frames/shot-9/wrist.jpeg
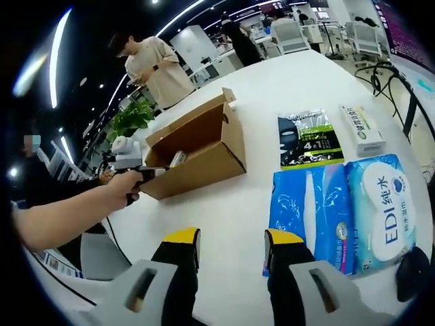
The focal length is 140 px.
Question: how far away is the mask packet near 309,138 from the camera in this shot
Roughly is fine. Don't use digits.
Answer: Twenty-four centimetres

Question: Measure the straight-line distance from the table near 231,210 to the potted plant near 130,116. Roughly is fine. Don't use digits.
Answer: Eighty-four centimetres

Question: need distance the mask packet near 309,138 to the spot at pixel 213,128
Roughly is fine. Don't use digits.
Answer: Twenty-four centimetres

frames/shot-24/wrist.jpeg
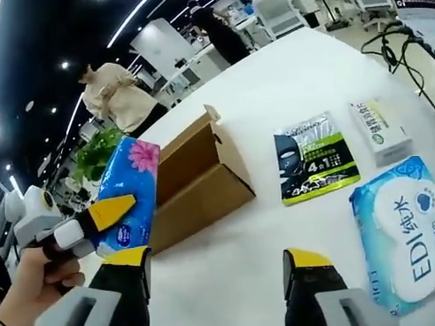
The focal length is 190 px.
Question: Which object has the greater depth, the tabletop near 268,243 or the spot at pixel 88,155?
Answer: The spot at pixel 88,155

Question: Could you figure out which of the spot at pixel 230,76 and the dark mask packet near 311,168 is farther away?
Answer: The spot at pixel 230,76

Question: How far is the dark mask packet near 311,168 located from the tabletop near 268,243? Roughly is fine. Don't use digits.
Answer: Twelve centimetres

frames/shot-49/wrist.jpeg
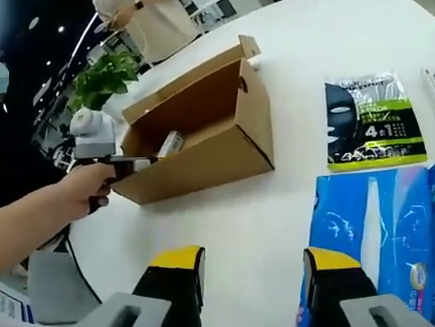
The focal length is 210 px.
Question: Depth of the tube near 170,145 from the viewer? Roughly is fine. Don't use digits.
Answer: Forty centimetres

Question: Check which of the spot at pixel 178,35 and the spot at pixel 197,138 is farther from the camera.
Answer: The spot at pixel 178,35

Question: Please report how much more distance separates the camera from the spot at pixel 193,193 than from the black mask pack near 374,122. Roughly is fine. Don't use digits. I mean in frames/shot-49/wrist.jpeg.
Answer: Thirteen centimetres

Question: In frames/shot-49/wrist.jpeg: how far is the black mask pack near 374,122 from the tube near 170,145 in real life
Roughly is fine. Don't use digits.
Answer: Thirty-four centimetres

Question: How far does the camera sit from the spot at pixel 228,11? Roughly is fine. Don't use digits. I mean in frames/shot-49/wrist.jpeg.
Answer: Four hundred nine centimetres

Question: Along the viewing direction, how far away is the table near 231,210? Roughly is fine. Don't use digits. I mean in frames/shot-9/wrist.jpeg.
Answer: Twenty-five centimetres

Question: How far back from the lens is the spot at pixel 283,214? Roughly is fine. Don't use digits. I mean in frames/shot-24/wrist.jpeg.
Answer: Twenty-four centimetres

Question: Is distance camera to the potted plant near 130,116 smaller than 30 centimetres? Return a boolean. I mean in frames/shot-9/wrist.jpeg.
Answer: False

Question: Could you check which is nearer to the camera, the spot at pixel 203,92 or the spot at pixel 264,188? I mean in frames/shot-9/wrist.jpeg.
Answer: The spot at pixel 264,188

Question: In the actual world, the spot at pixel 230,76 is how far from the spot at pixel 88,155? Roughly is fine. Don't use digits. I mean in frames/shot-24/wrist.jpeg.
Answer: Seventy-nine centimetres

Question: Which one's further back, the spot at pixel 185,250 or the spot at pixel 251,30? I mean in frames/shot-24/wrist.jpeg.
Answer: The spot at pixel 251,30

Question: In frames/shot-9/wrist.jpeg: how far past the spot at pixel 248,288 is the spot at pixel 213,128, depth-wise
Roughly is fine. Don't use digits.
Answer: Twenty-three centimetres

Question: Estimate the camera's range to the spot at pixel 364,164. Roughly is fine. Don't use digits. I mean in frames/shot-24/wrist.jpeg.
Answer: Twenty centimetres

